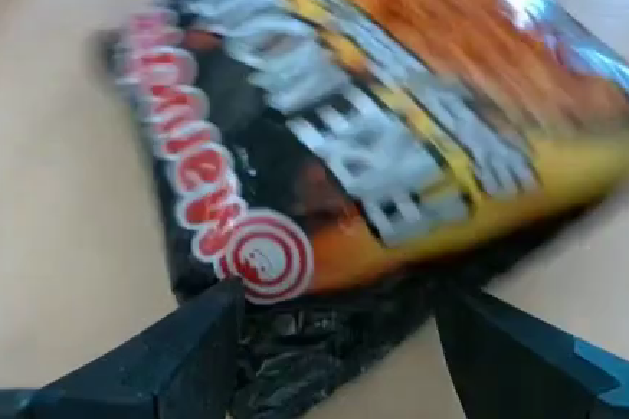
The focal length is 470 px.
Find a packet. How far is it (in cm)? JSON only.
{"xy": [387, 114], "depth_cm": 10.0}
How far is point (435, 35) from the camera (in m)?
0.107
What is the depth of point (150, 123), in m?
0.115
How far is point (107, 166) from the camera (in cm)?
14.8
